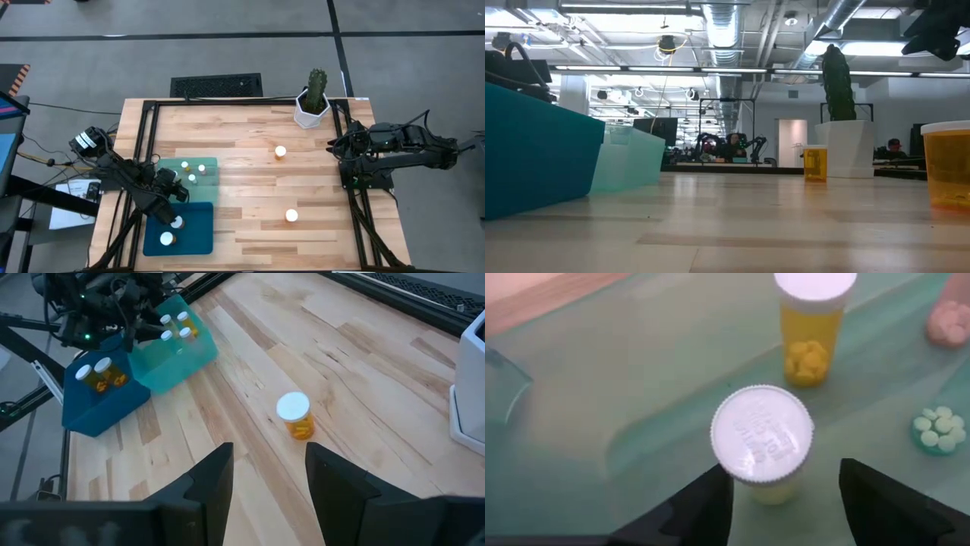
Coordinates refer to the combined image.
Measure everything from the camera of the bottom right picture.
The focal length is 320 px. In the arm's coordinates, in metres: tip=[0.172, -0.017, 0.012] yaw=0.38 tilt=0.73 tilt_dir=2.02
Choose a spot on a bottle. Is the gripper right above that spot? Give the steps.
Bottle: pixel (760, 439)
Spot straight below the gripper: (785, 473)
Gap right in the picture: about -0.007 m
Gap up in the picture: about 0.004 m
Picture right, in the arm's axes = (cos(yaw), sin(yaw)) = (cos(0.38), sin(0.38)) = (0.929, 0.371)
Picture up, in the arm's axes = (-sin(yaw), cos(yaw)) = (-0.371, 0.929)
Move = gap right * picture right + gap up * picture up = -0.007 * (0.929, 0.371) + 0.004 * (-0.371, 0.929) = (-0.008, 0.001) m
Target = tip + move = (0.172, -0.017) + (-0.008, 0.001) = (0.164, -0.016) m
Length of the move = sqrt((-0.008)^2 + 0.001^2) = 0.008 m
Lined up (within 0.02 m)? 0.008 < 0.02, so yes
